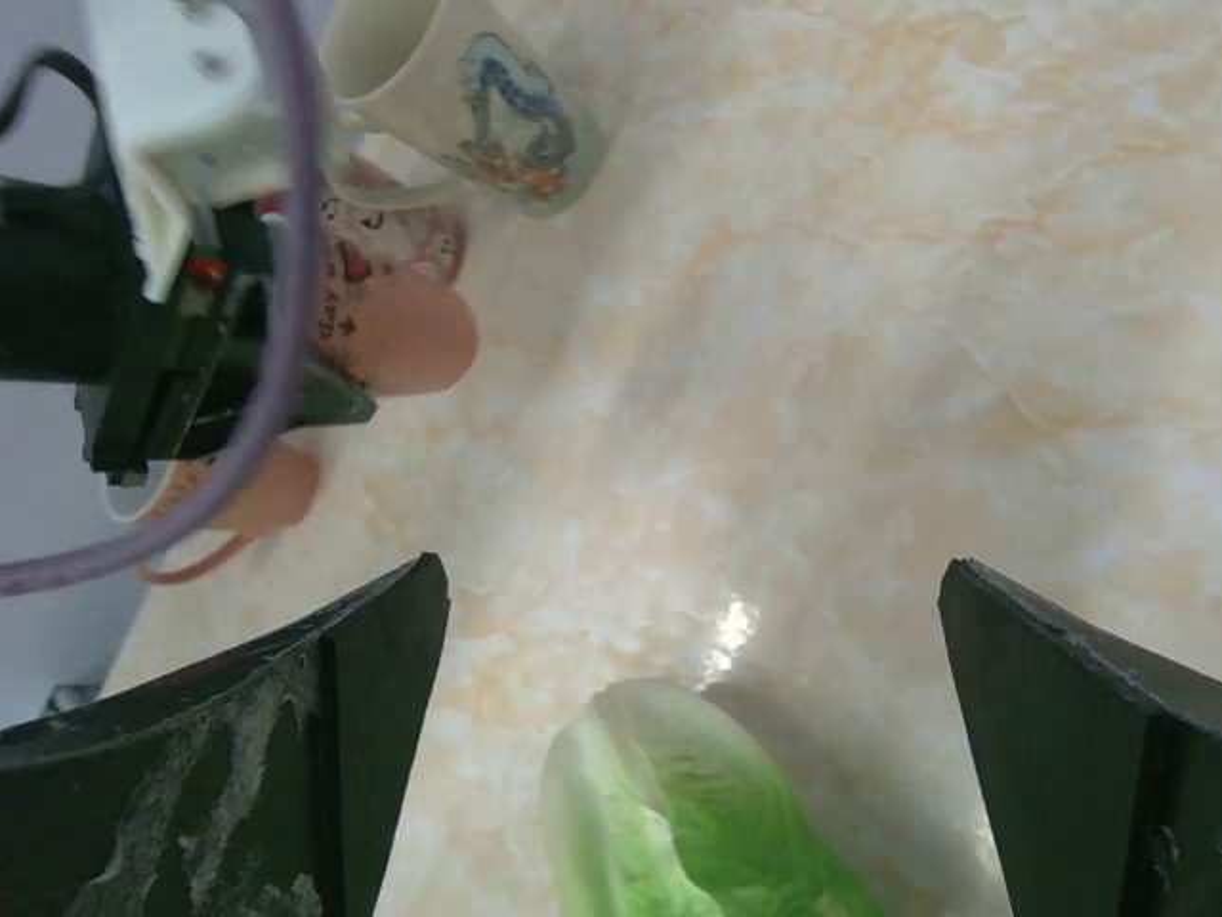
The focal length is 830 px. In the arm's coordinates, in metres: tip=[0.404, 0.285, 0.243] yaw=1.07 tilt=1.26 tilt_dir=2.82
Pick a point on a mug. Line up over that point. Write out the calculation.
Mug: at (438, 81)
Spot straight below the gripper: (965, 678)
Error right in the image ~ -0.195 m
Error up in the image ~ 0.281 m
Image right, in the arm's axes = (cos(yaw), sin(yaw)) = (cos(1.07), sin(1.07)) = (0.480, 0.877)
Image up, in the arm's axes = (-sin(yaw), cos(yaw)) = (-0.877, 0.480)
Move = error right * image right + error up * image up = -0.195 * (0.480, 0.877) + 0.281 * (-0.877, 0.480) = (-0.340, -0.036) m
Goal = tip + move = (0.404, 0.285) + (-0.340, -0.036) = (0.064, 0.249) m
Distance to move = sqrt((-0.340)**2 + (-0.036)**2) = 0.342 m
Lined up before moving (within 0.02 m)? 0.342 >= 0.02, so no
